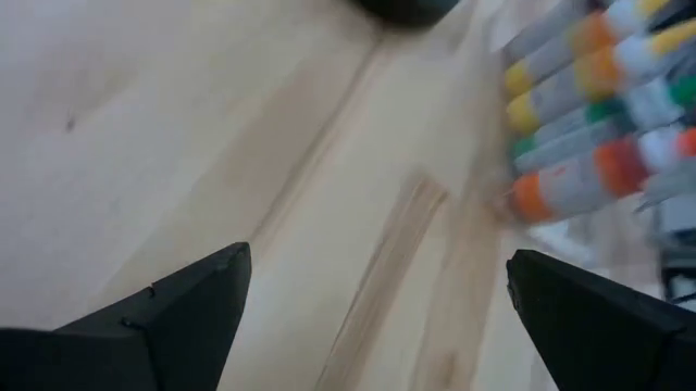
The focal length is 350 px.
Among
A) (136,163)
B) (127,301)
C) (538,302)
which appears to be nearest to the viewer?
(127,301)

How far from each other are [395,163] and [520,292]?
0.10 meters

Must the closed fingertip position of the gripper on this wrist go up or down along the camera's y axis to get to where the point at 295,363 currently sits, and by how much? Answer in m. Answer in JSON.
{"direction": "down", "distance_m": 0.045}

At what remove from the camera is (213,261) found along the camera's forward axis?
88 millimetres

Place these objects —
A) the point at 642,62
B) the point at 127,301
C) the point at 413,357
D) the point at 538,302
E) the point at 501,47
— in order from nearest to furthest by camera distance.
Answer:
the point at 127,301, the point at 538,302, the point at 413,357, the point at 642,62, the point at 501,47

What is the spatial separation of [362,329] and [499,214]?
12.4cm

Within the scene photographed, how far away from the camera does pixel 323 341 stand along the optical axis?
14.4cm

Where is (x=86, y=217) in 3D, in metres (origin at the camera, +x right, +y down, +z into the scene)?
(-0.086, 0.006, 0.114)

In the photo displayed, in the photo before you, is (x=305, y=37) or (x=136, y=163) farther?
(x=305, y=37)

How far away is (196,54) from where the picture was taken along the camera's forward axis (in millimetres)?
148

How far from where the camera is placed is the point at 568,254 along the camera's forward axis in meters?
0.25

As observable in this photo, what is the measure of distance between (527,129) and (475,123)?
4.8 cm

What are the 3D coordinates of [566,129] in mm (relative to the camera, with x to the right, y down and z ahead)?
(143, -46, 232)

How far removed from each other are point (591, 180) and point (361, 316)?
0.16 metres

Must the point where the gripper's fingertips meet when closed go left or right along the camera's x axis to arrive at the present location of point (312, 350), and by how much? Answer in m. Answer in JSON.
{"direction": "left", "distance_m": 0.025}

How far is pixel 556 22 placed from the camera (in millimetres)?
259

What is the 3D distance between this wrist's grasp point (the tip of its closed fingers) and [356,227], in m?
0.06

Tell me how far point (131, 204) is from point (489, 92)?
239mm

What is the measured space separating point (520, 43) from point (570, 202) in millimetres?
141

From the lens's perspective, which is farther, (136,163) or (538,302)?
(136,163)

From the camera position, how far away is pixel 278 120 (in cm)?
16.1

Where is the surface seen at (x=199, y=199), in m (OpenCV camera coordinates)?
(-0.058, 0.000, 0.134)

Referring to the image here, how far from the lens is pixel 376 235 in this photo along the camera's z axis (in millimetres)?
172

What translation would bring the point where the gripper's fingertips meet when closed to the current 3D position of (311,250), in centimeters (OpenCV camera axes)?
(-2.7, 0.3, 4.3)

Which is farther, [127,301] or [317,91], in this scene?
[317,91]

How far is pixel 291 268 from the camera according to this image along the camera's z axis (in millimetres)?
146

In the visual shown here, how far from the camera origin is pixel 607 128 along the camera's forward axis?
21.0 centimetres
